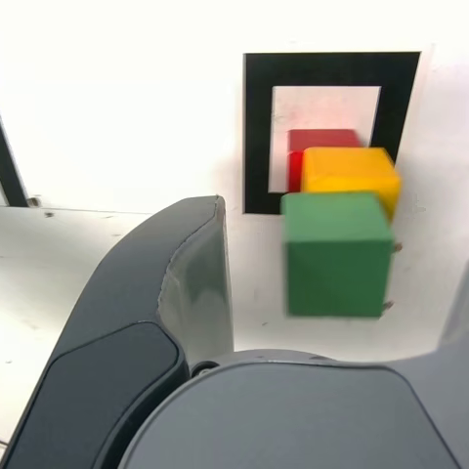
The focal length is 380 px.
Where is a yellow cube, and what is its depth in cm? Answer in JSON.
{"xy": [332, 170], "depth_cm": 17.7}
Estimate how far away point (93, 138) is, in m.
0.262
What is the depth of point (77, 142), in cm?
26.6
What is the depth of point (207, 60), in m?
0.225
